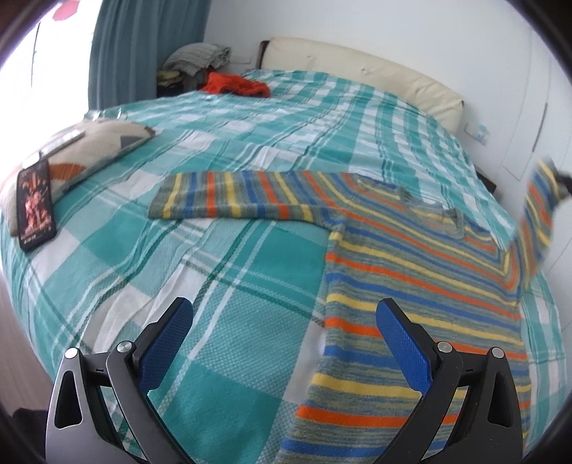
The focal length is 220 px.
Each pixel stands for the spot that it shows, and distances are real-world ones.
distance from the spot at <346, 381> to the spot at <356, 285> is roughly 10 centimetres
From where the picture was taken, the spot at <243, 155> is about 36 centimetres away.
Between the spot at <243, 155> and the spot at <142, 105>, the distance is 76 centimetres.
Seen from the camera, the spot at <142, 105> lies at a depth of 69 centimetres.
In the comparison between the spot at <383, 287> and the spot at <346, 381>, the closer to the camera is the spot at <346, 381>.
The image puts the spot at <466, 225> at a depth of 33 centimetres.
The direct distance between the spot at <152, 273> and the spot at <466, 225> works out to 52 centimetres.
